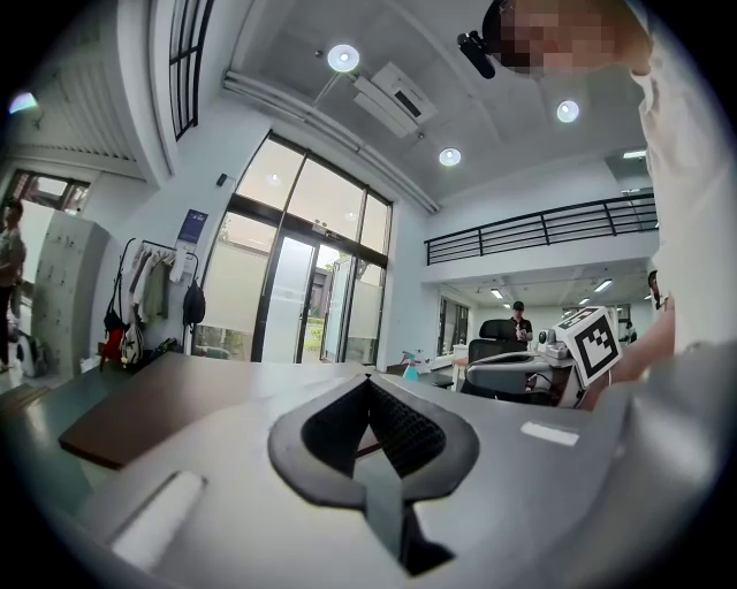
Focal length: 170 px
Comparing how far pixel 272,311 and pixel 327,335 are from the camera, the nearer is pixel 272,311.
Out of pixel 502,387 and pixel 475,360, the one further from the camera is pixel 475,360.
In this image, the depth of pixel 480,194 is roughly 3.7 meters.
